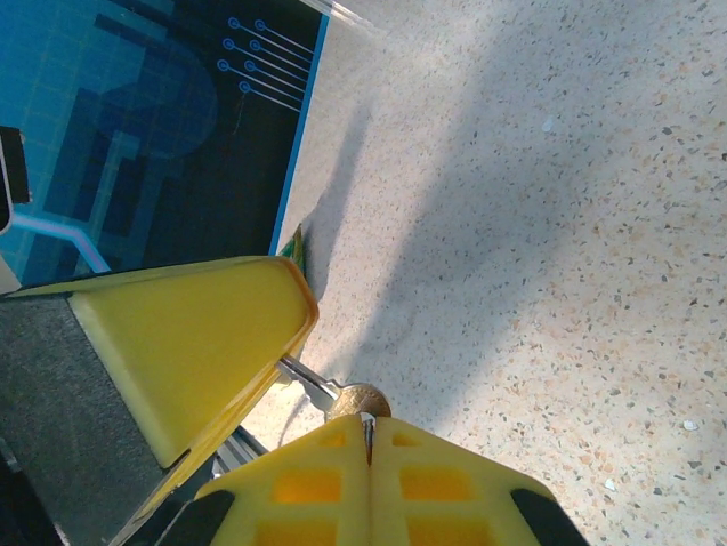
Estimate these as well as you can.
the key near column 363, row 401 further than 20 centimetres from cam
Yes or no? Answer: No
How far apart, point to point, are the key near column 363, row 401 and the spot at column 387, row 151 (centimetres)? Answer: 37 centimetres
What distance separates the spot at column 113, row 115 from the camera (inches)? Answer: 25 inches
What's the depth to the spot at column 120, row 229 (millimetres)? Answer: 624 millimetres
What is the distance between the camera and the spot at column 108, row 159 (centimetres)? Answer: 62 centimetres
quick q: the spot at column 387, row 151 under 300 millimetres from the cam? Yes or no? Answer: No
